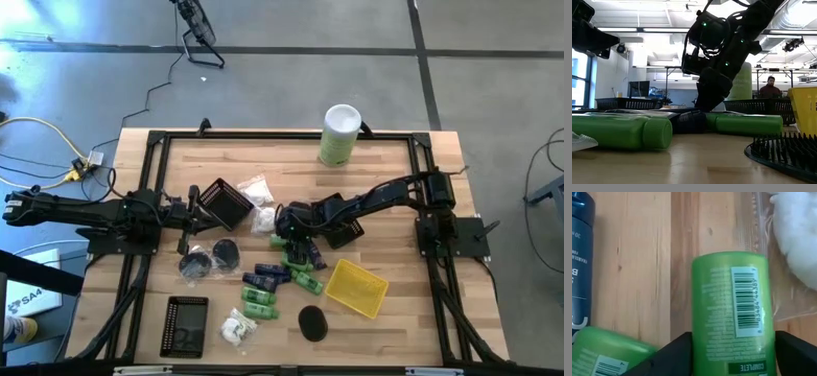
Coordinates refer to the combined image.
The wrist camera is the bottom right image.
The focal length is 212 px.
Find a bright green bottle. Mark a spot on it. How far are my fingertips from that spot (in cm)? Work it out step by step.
Where the fingertips would meet: pixel (738, 338), depth ≈ 10.9 cm
Bright green bottle: pixel (729, 309), depth ≈ 8.8 cm
Ahead = object depth − fingertip depth = 8.8 − 10.9 = -2.1 cm
Right of the fingertips ≈ -0.6 cm
Down from the fingertips ≈ -1.6 cm
Total distance = √(ahead² + right² + down²) = √((-2.1)² + (-0.6)² + (-1.6)²) = 2.7 cm
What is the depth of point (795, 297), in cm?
11.7
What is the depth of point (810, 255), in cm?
10.1
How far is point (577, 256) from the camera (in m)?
0.108
